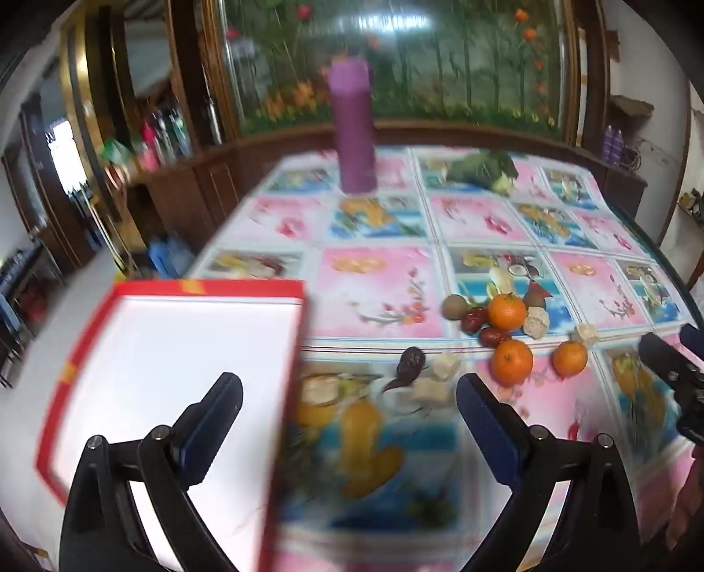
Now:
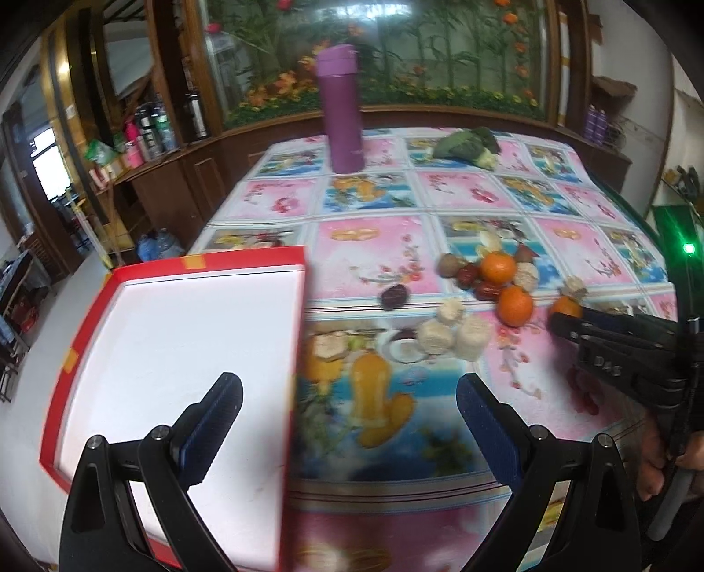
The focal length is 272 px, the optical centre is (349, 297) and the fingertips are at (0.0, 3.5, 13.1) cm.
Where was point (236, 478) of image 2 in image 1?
[219, 511]
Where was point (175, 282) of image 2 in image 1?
[173, 303]
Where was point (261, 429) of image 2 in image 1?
[247, 462]
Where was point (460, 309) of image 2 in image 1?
[460, 360]
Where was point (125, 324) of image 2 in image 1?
[123, 341]
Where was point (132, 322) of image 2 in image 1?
[129, 340]
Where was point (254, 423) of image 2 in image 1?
[241, 455]
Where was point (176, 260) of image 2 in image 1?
[174, 282]
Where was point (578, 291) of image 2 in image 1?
[589, 339]
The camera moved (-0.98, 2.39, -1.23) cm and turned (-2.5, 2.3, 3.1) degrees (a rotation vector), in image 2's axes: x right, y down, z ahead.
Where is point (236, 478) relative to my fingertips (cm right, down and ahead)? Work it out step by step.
Match in image 1: (219, 511)
Lens distortion: too large to triangulate
Depth ≈ 13.8 cm
Right of the camera ≈ -7.4 cm
Down from the camera ≈ 11.8 cm
Offset = (right, down, depth) - fingertips = (-7.4, 11.8, 13.8) - (0.0, 3.5, 13.1) = (-7.4, 8.3, 0.7) cm
If I closed now, would that point be between the fingertips? no
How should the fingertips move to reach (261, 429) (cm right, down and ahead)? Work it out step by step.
Match in image 1: (247, 462)
Lens distortion: too large to triangulate
Depth ≈ 16.2 cm
Right of the camera ≈ -5.9 cm
Down from the camera ≈ 8.9 cm
Offset = (right, down, depth) - fingertips = (-5.9, 8.9, 16.2) - (0.0, 3.5, 13.1) = (-5.9, 5.4, 3.1) cm
If I closed now, would that point be between the fingertips? no
